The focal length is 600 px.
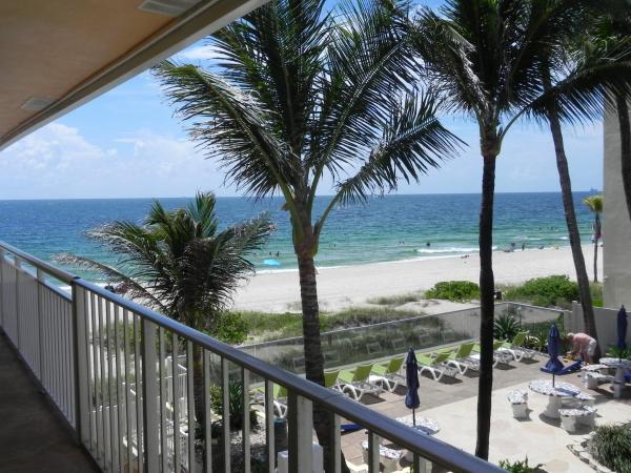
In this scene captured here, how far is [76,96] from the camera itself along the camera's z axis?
459 centimetres

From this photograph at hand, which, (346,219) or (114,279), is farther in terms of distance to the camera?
(346,219)

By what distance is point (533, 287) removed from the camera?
86.7 ft

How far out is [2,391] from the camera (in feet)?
13.2

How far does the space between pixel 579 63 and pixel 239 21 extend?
177 inches

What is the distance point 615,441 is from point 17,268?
27.7 ft

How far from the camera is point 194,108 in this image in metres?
7.05

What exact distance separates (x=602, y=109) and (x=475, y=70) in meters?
1.86

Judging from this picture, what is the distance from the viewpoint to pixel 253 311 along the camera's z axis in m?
29.8

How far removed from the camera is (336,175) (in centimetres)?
781

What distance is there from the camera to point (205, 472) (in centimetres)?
202

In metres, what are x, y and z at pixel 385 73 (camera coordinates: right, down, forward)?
(0.85, -1.99, 7.30)

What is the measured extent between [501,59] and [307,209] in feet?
10.9

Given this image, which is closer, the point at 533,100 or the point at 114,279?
the point at 533,100

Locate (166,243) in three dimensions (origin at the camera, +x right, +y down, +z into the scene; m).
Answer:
(-2.41, 0.11, 9.70)

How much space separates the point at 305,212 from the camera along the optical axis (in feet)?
24.9

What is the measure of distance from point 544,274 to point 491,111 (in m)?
37.1

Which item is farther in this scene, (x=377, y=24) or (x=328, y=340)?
(x=328, y=340)

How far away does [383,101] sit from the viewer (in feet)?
24.7

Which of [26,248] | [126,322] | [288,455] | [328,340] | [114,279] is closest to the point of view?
[288,455]

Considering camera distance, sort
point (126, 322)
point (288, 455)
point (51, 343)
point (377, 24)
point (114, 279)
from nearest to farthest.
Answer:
point (288, 455)
point (126, 322)
point (51, 343)
point (377, 24)
point (114, 279)

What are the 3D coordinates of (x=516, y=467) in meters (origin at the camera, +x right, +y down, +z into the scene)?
(2.72, 3.11, 8.08)

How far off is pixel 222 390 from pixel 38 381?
2.93 meters
